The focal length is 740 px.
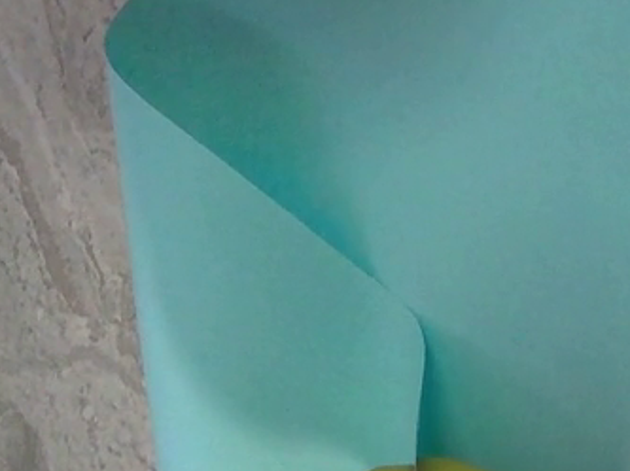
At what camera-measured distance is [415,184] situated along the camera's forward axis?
0.313 feet

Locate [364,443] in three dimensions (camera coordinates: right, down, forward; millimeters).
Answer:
(7, 28, 100)

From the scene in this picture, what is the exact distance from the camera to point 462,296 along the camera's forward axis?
0.300 feet

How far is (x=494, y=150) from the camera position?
3.48 inches

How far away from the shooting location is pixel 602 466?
0.081m

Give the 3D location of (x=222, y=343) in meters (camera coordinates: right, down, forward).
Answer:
(-0.014, 0.016, 0.115)

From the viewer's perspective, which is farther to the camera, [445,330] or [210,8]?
[210,8]

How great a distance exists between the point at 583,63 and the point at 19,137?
4.62 inches

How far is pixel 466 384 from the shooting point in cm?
9.1

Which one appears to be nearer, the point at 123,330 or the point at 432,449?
the point at 432,449

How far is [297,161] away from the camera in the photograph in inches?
4.25

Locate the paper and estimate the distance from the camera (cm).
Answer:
(595, 144), 8.1 cm

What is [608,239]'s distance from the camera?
3.14 inches

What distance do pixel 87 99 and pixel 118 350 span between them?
0.154 ft

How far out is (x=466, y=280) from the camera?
3.58 inches

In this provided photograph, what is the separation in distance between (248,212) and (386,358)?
1.24 inches

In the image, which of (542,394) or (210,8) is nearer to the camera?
(542,394)
